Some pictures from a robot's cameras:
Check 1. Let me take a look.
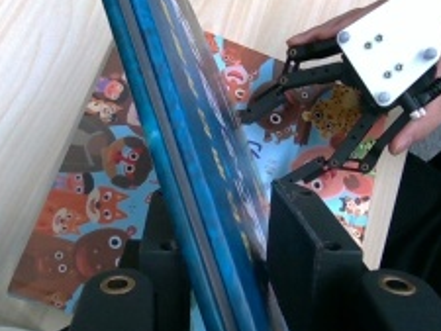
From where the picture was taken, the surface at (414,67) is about 26 cm away.
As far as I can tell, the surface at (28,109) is 36 cm from the camera.
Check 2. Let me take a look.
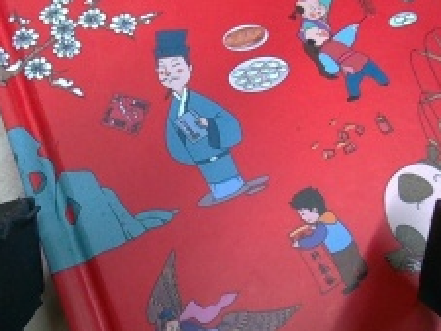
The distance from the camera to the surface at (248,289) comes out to 9 cm.
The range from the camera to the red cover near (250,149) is 10 cm.
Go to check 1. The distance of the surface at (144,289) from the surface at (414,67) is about 24 cm.
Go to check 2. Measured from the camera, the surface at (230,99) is 11 cm away.
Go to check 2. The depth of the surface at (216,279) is 9 cm.
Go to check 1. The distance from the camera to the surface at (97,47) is 40 cm.
